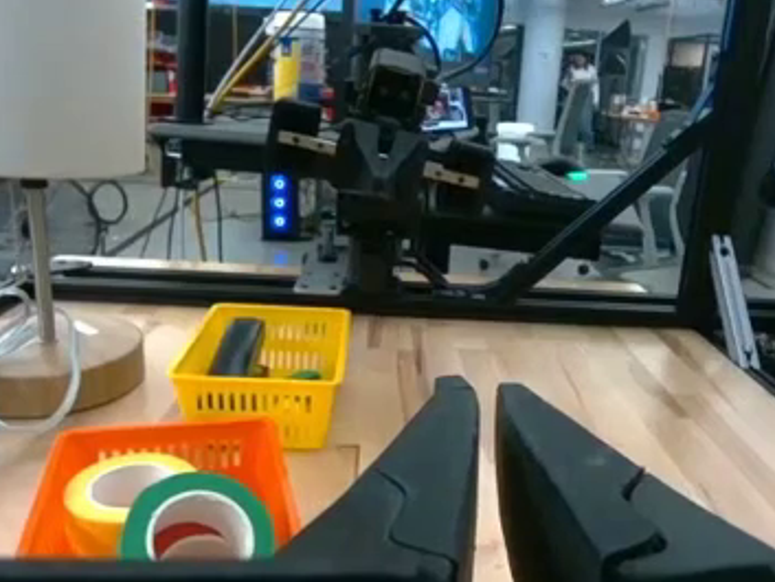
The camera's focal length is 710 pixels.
| axial distance tip to the yellow tape roll | 168 mm |
| the yellow tape roll alignment move from the gripper axis | 148 mm to the left / 131 mm down |
